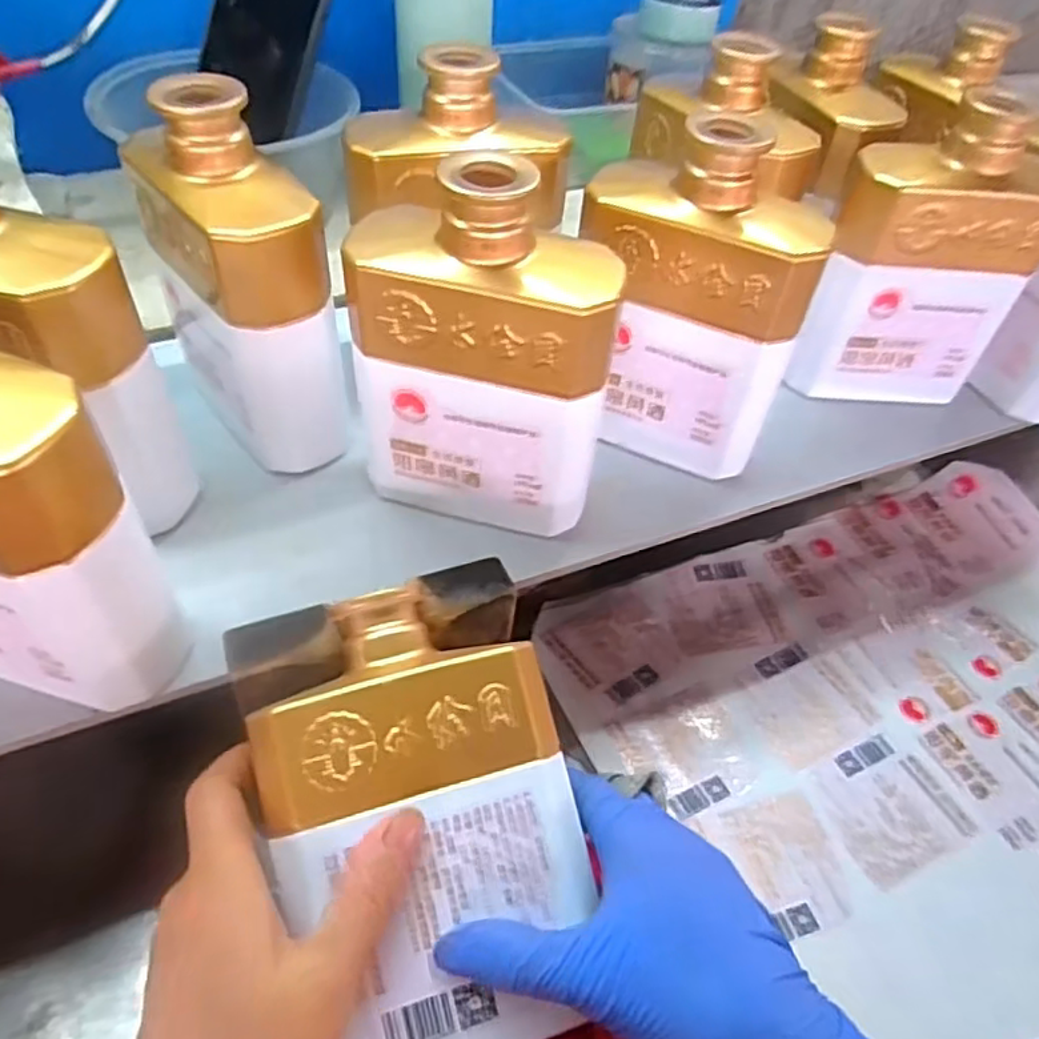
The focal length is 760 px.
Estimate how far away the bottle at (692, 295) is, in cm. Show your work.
Opposite edges: (705, 111), (707, 479)
Actual span: about 18.1 cm
Span in pixels = sqrt((707 - 705)^2 + (479 - 111)^2) = 368 px
Depth = focal length * actual span / span in pixels = 760 * 18.1 / 368 = 37.4 cm
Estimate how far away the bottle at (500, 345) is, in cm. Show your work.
Opposite edges: (485, 152), (485, 525)
Actual span: about 16.3 cm
Span in pixels = 525 - 152 = 373 px
Depth = focal length * actual span / span in pixels = 760 * 16.3 / 373 = 33.2 cm
